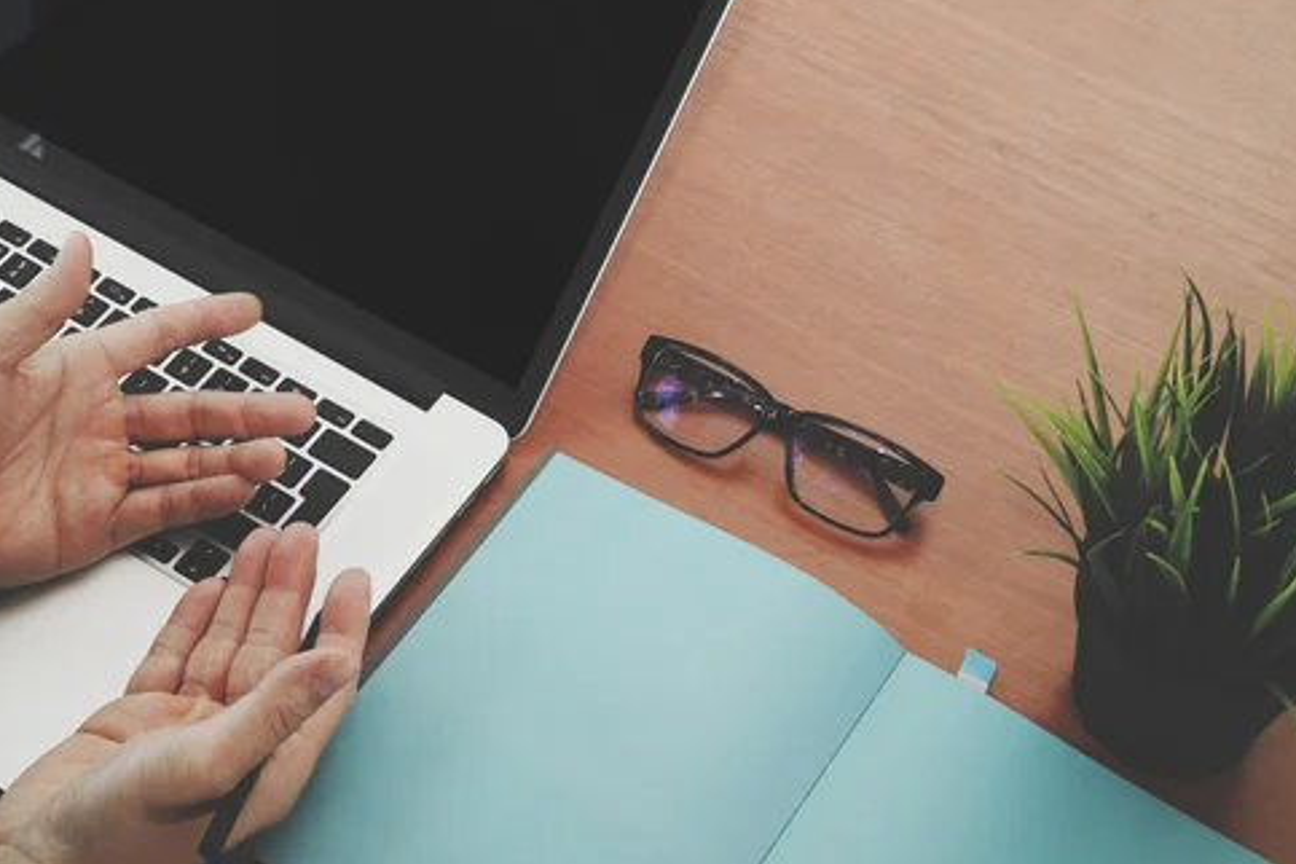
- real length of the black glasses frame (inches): 5.7
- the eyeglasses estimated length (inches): 5.7
